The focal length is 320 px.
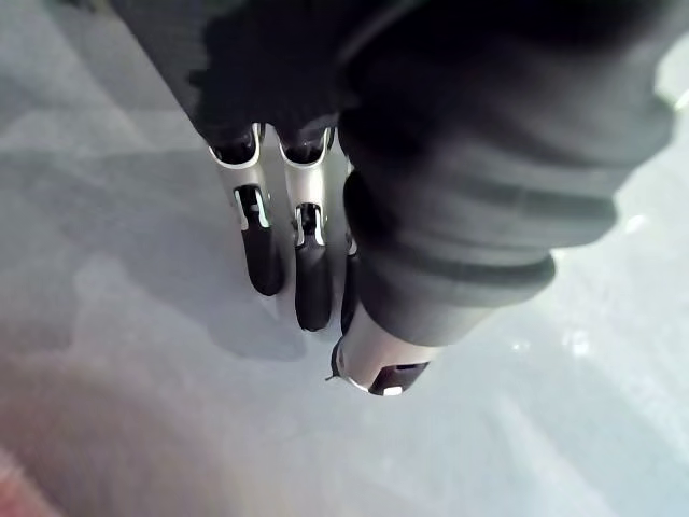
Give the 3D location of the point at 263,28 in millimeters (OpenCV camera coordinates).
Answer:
(-17, -46, 63)

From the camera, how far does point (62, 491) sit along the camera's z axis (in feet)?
0.430

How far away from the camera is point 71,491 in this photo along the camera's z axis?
131 mm

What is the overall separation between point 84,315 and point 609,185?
0.187m

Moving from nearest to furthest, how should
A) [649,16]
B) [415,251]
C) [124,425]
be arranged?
[649,16] → [415,251] → [124,425]

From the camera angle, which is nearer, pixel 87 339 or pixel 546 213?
pixel 546 213

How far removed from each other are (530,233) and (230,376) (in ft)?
0.417

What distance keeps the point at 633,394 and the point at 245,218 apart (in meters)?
0.186

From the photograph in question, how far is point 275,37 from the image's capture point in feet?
0.208

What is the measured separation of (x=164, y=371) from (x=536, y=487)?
0.536ft

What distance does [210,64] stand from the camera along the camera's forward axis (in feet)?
0.229

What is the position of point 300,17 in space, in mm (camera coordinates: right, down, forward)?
(-9, -46, 59)

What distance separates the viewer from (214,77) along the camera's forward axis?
2.87 inches

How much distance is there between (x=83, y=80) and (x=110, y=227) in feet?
0.266

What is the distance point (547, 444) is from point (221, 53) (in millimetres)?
177

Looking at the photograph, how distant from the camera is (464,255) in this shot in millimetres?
65

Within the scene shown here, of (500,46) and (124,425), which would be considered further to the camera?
(124,425)

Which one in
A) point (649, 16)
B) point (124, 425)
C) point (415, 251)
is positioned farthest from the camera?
point (124, 425)

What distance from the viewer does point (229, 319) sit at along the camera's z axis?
14.4cm

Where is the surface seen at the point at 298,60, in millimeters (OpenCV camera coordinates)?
(-11, -43, 66)

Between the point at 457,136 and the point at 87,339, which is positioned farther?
the point at 87,339

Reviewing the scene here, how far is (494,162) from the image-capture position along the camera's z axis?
0.054m

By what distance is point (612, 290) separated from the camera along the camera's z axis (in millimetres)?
153
